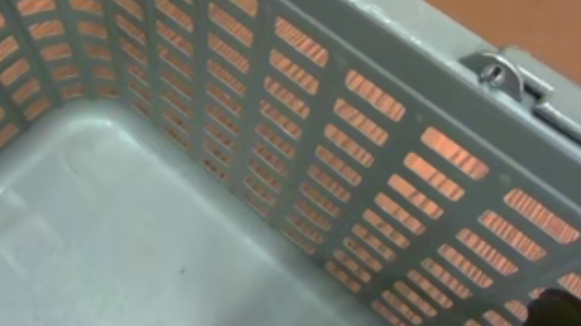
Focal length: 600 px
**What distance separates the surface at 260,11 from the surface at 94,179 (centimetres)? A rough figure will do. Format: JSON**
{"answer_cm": 25}

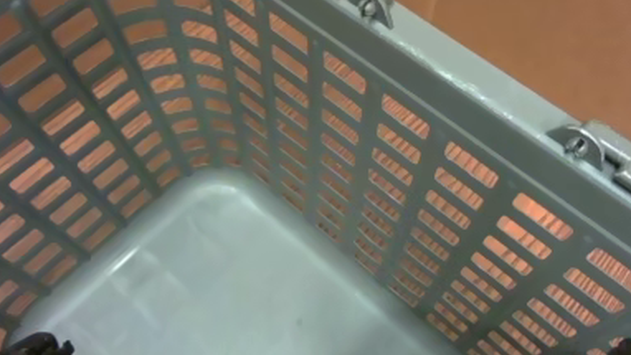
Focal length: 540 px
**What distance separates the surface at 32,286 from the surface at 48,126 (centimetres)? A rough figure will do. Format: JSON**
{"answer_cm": 12}

